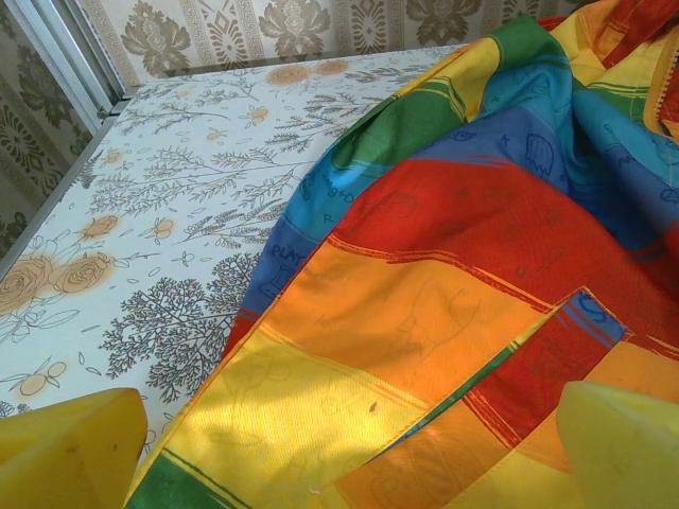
How far does the TCP still need to travel forward to reach the level of the jacket at [456, 276]?
Roughly 82 mm.

Q: lateral offset of the jacket at [456, 276] from the end effector's fingertips.
Right by 45 mm.

